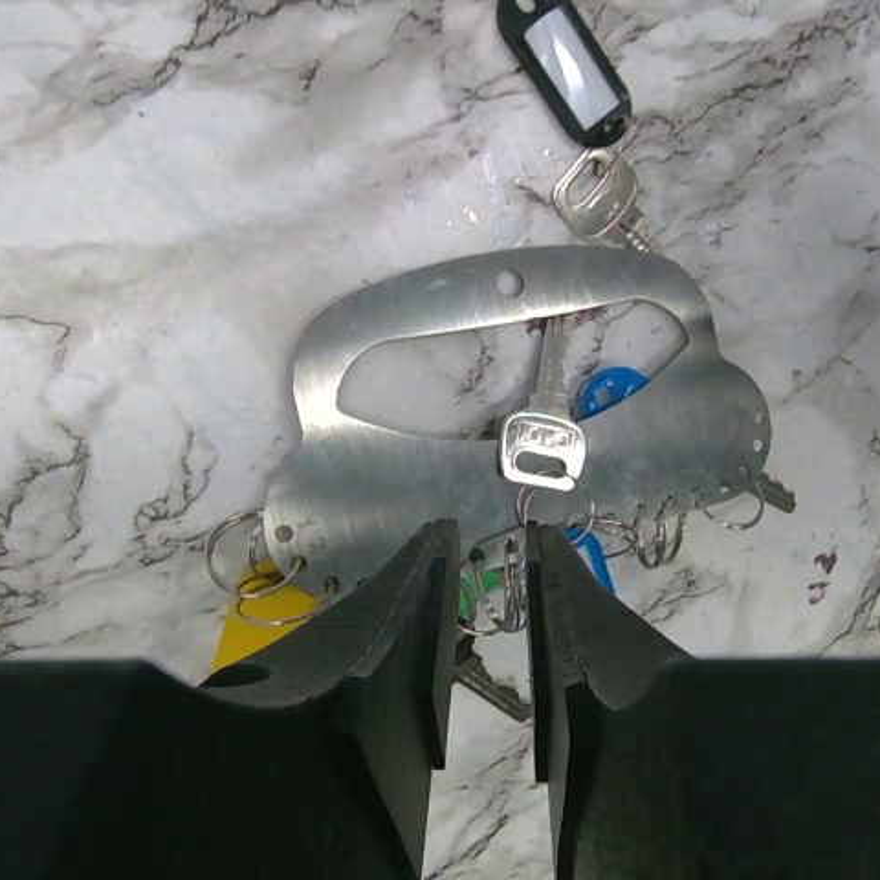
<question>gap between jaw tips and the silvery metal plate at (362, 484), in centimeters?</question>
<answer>5.8 centimeters.</answer>
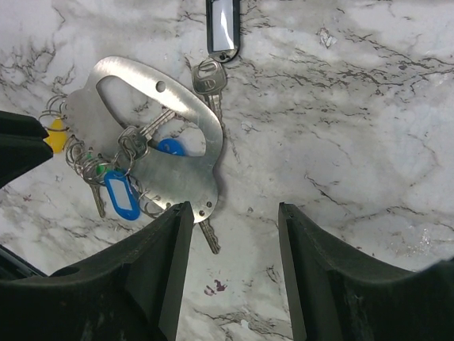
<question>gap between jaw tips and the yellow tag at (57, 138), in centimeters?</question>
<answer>20.5 centimeters.</answer>
